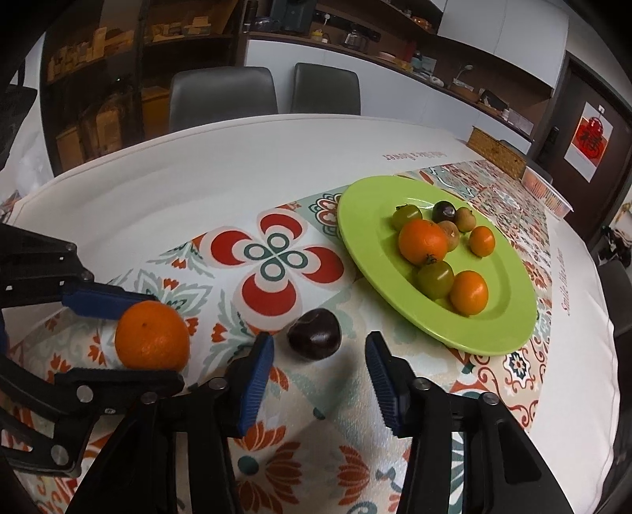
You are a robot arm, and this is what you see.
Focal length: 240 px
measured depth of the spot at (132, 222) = 6.6 inches.
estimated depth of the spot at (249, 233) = 7.2 inches.
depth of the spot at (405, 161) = 14.6 inches.
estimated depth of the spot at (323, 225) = 8.1 inches.
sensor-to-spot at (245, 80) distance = 23.9 inches.
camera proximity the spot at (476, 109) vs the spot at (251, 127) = The spot at (251, 127).
